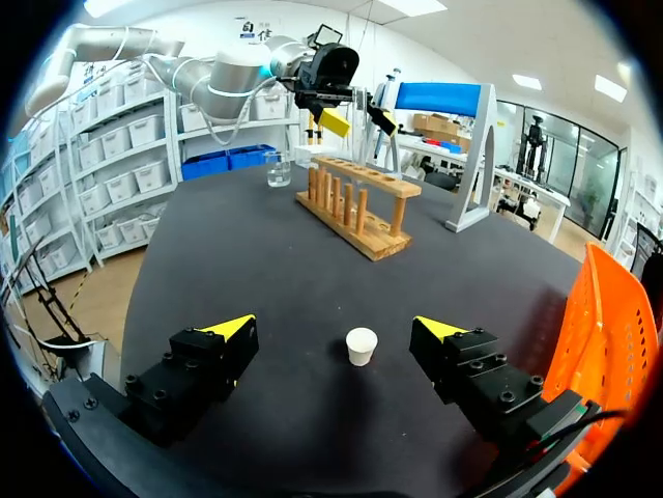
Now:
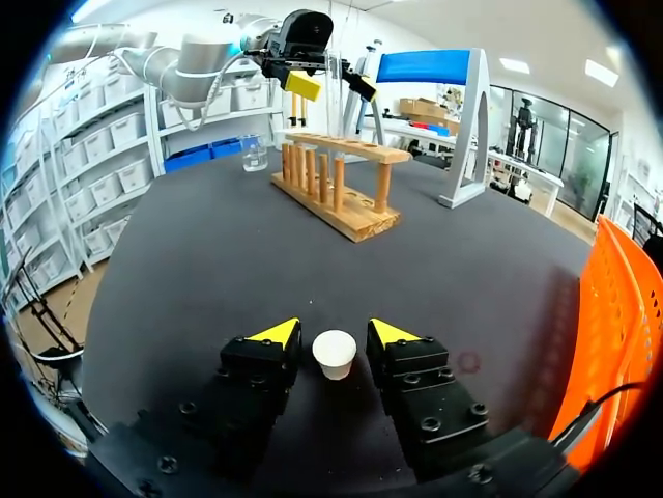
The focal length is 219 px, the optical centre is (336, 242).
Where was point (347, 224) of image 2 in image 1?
[367, 246]
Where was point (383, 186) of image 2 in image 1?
[398, 215]
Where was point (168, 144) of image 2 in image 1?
[185, 148]
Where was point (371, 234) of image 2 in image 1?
[386, 255]
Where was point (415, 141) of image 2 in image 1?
[428, 157]
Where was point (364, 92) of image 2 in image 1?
[385, 127]
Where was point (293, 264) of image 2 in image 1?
[322, 277]
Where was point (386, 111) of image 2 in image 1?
[401, 127]
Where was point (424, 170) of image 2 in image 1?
[433, 194]
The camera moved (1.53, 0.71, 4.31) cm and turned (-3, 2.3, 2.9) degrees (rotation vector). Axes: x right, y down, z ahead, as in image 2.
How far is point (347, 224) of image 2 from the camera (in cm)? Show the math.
In image 1: (367, 246)
Lens distortion: small
Corrected for the turn = (367, 246) rotated by (3, -2.3, -2.9) degrees = (358, 233)
Shift in x = 358 - 347 = 11 px
Pixels from centre = 358 - 336 = 22 px
Depth = (focal length · move right - pixels from centre · move ahead) / shift = (219 · 1.53 - 22 · 4.31) / 11 = (335.07 - 94.82) / 11 = 240.25 / 11 = 21.8 cm
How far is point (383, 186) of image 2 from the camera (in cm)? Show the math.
In image 1: (398, 215)
Lens distortion: small
Corrected for the turn = (398, 215) rotated by (3, -2.3, -2.9) degrees = (387, 201)
Shift in y = 201 - 186 = 15 px
Pixels from centre = 201 - 242 = -41 px
Depth = (focal length · move down - pixels from centre · move ahead) / shift = (219 · 0.71 - (-41) · 4.31) / 15 = (155.49 - (-176.71)) / 15 = 332.2 / 15 = 22.1 cm
